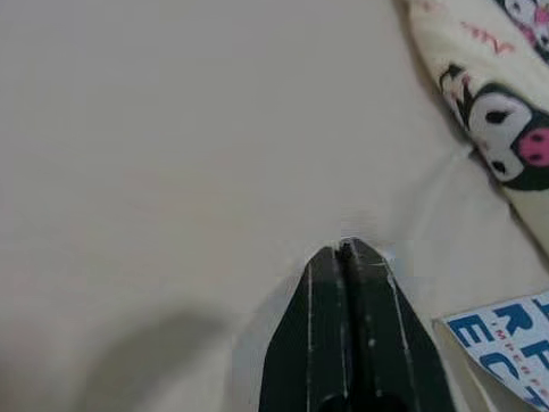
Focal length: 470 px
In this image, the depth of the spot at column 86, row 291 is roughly 29.4 cm.
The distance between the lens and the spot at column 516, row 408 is 35.1 cm.
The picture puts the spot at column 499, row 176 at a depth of 51.8 cm.
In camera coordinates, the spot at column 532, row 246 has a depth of 49.7 cm.
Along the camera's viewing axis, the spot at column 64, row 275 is 29.4 cm out.
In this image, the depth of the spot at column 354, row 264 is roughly 9.1 cm.
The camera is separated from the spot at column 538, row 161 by 47.4 cm.
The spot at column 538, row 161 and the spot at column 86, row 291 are 45.0 cm apart.
